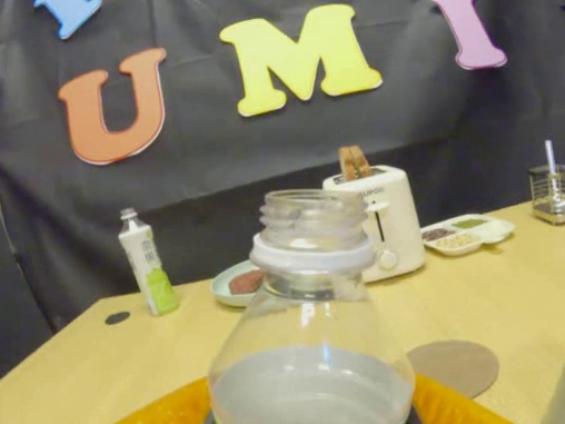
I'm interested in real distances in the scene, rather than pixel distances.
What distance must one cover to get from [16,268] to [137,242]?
20.27 inches

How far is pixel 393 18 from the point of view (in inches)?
29.37

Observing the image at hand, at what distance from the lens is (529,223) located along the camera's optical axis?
0.616 metres

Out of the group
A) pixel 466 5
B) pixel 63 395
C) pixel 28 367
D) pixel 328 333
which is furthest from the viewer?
pixel 466 5

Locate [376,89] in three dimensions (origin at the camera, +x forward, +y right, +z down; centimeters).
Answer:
(76.7, 21.1, -32.9)

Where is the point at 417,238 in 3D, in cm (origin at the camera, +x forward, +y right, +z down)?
(50.8, 20.1, 4.5)

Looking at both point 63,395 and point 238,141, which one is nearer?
point 63,395

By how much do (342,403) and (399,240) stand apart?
0.440 metres

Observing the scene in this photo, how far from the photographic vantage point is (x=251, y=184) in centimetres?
80.4

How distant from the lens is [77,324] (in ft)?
2.191

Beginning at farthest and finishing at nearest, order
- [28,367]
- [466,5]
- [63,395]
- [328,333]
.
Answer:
1. [466,5]
2. [28,367]
3. [63,395]
4. [328,333]

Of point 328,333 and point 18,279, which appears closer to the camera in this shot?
point 328,333

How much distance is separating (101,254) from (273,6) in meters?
0.842

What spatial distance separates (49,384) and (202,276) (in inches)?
19.55

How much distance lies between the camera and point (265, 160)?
799 mm

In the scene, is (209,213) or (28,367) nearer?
(28,367)

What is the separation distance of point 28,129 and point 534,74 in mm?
1395

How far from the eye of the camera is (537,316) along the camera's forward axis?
0.961ft

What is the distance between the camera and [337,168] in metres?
0.788

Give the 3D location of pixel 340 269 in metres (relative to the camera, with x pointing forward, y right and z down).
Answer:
(0.095, 0.016, 0.018)

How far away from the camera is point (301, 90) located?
0.781 metres

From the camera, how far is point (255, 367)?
0.093 metres
